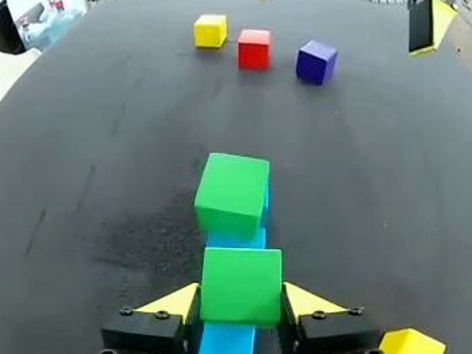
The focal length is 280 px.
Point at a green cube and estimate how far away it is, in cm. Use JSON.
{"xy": [243, 278], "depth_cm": 10.3}
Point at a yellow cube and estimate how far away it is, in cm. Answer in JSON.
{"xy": [209, 27], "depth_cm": 28.0}
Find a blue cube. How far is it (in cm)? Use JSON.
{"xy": [317, 59], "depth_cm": 24.3}
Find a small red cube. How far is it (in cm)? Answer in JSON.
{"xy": [255, 40], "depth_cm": 25.4}
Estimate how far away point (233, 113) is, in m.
0.238
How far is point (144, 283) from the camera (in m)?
0.158
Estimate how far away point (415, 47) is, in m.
0.122
